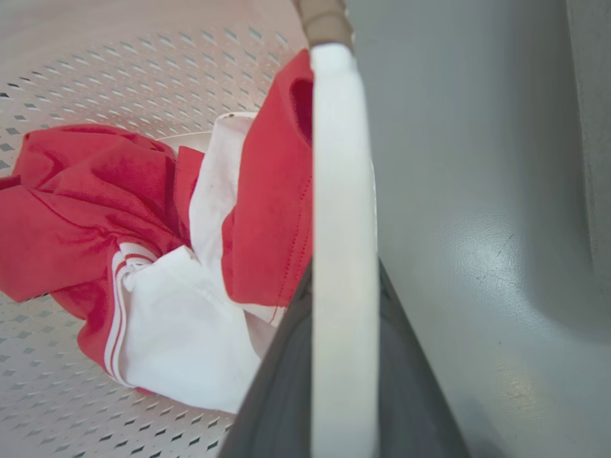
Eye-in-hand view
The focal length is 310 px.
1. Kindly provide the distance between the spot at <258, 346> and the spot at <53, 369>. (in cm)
16.2 centimetres.
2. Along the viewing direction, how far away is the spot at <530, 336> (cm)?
20.4 centimetres.
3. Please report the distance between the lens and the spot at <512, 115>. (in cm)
20.8 centimetres.
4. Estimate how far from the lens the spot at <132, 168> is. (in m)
0.205 metres.
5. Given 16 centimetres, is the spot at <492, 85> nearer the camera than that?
No.
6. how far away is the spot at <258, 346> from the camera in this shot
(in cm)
17.1 centimetres.
